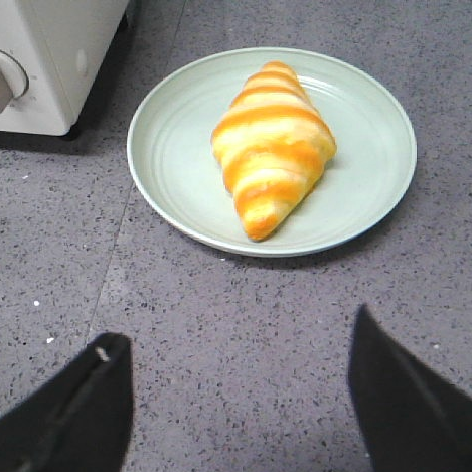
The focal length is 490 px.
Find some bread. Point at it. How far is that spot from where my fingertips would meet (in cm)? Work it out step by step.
Where the fingertips would meet: at (241, 365), depth ≈ 11.7 cm
Bread: at (271, 146), depth ≈ 31.2 cm
Forward = object depth − fingertip depth = 31.2 − 11.7 = 19.5 cm
Right of the fingertips ≈ 2.4 cm
Down from the fingertips ≈ -8.4 cm
Total distance = √(forward² + right² + down²) = √(19.5² + 2.4² + (-8.4)²) = 21.4 cm
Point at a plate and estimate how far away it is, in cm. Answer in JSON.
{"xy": [172, 162], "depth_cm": 36.0}
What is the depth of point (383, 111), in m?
0.36
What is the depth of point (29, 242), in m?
0.33
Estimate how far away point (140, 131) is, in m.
0.36
